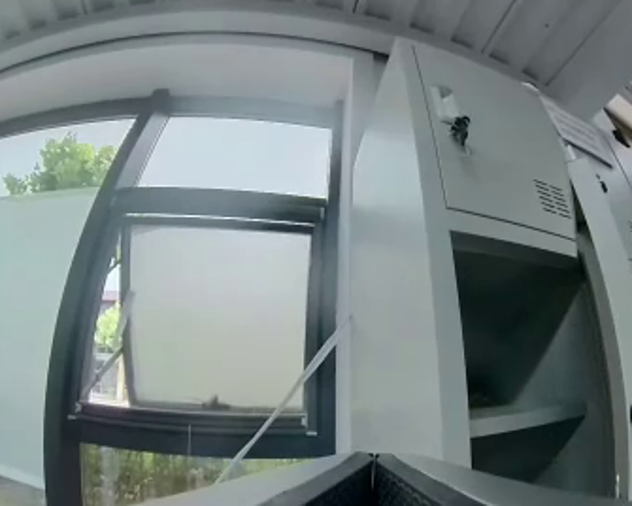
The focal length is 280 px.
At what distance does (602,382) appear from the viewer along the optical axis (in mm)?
238

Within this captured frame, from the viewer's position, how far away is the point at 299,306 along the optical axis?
3.719 feet

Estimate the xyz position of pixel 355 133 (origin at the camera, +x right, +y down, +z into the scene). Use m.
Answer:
(0.133, -0.443, 1.032)

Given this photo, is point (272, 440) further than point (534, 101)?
Yes

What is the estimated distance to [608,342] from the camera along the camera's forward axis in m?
0.247

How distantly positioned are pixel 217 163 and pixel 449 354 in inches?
55.40

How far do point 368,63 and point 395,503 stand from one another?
1568mm

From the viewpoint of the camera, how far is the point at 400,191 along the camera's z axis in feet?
1.296

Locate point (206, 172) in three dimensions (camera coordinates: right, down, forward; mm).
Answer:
(-517, -384, 1361)

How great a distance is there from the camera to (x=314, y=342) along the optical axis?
0.961 m

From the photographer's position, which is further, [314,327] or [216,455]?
[314,327]

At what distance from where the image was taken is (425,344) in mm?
256

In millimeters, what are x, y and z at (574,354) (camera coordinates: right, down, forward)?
(390, 140, 303)

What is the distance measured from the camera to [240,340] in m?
1.094

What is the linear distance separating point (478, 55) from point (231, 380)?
2040 mm

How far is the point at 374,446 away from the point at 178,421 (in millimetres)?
687

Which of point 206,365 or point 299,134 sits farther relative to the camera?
point 299,134

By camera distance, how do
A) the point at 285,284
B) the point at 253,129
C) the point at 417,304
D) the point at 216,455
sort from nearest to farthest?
the point at 417,304 → the point at 216,455 → the point at 285,284 → the point at 253,129

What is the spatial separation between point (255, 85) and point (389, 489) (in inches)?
66.89

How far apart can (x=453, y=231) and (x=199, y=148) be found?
56.83 inches

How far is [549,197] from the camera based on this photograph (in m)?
0.357

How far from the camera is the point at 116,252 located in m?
1.119

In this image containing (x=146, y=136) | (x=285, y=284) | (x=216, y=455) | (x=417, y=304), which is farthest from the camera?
(x=146, y=136)
